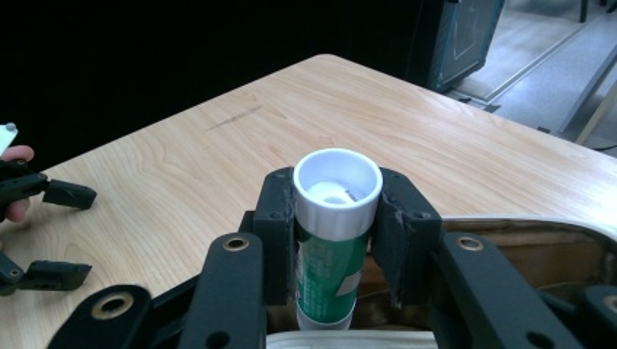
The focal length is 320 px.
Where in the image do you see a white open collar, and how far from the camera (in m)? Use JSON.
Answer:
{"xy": [335, 218], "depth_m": 0.083}

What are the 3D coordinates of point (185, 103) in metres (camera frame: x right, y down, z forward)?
(-0.423, -0.243, 1.093)

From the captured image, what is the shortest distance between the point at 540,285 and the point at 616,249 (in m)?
0.038

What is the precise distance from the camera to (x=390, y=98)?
451 millimetres

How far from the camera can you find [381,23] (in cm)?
128.7

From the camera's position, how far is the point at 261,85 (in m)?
0.505

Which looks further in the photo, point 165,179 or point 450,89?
point 450,89

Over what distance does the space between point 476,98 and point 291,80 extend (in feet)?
4.873

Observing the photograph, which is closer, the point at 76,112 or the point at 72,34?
the point at 72,34

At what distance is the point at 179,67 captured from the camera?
3.338ft

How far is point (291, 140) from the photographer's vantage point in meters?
0.391

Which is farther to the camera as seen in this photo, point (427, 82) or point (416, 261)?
point (427, 82)

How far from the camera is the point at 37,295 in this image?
25.6 centimetres

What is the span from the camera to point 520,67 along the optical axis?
6.163ft

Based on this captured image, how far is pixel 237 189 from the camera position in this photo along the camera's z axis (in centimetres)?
33.1

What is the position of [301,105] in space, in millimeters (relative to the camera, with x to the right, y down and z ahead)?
(-8, -98, 452)

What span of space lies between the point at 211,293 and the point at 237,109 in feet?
1.385

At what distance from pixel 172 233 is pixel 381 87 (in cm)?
35.2
